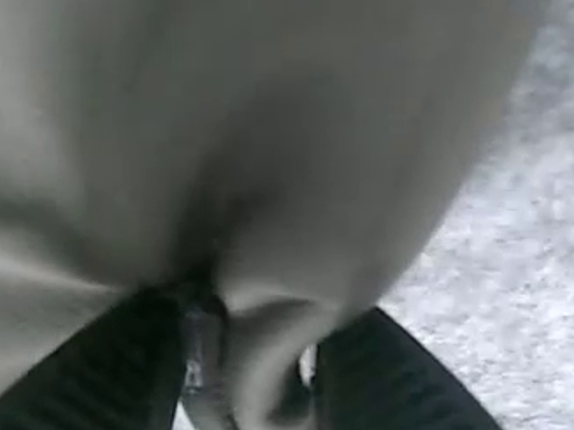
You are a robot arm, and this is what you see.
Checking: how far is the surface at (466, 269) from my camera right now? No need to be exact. 12 cm
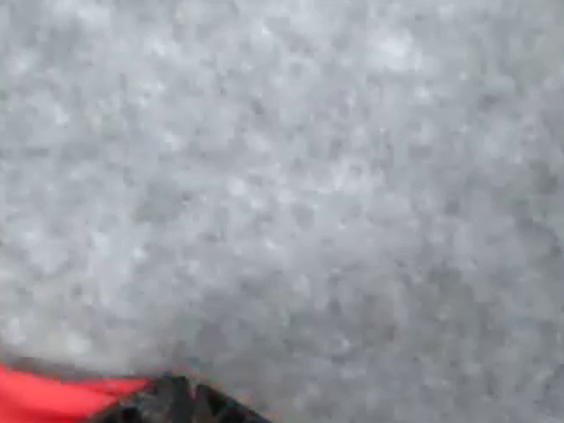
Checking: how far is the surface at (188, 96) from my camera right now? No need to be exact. 11 cm
